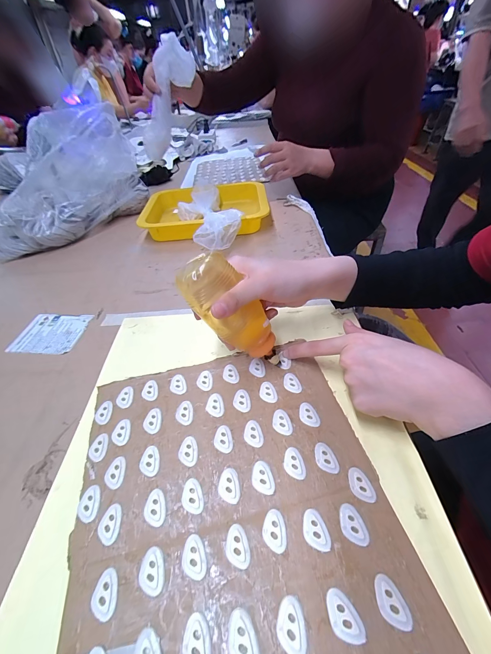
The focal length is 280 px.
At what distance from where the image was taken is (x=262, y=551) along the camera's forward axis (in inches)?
7.88

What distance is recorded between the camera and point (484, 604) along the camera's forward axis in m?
0.18

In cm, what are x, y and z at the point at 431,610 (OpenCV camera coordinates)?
(11.5, 17.6, 17.4)

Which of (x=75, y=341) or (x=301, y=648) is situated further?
(x=75, y=341)

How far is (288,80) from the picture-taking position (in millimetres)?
881

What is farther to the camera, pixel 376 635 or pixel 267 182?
pixel 267 182

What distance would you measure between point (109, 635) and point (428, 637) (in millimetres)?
193

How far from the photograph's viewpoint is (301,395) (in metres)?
0.29

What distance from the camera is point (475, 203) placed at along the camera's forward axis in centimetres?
142.4

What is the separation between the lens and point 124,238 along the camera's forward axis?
0.57m

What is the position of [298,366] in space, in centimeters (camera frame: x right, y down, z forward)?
(6.0, 4.4, 31.5)

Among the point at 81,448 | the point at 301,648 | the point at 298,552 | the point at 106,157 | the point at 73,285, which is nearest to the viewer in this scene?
the point at 301,648

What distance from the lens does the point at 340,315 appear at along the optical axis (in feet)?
1.21

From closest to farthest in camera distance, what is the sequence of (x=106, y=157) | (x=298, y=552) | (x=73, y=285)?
(x=298, y=552) → (x=73, y=285) → (x=106, y=157)

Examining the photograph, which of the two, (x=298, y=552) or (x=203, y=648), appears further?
(x=298, y=552)

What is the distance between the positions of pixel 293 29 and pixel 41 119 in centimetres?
67.7

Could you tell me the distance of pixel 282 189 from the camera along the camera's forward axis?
746 mm

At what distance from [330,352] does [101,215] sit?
555mm

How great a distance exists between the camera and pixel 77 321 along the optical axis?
15.48 inches

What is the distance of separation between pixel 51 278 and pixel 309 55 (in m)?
0.99

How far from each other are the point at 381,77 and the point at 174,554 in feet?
3.10

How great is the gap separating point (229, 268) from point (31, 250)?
0.48 m

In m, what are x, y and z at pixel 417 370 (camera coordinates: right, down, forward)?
(0.135, 0.034, 0.222)
